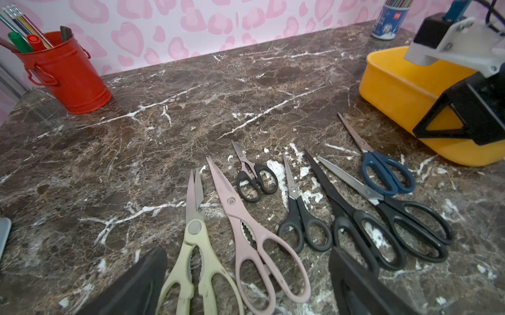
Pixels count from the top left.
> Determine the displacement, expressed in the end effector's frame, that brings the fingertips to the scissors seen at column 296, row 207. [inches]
2.5 in to the right, then 2.8 in down, then 4.5 in forward
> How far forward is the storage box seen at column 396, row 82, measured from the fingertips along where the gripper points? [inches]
9.4 in
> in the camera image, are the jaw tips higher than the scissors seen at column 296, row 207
no
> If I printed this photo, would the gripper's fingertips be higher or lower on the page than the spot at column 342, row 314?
higher
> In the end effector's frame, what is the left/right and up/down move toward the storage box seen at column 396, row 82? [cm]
23.9 cm to the right, then 6.1 cm up
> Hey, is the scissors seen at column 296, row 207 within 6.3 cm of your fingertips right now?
no
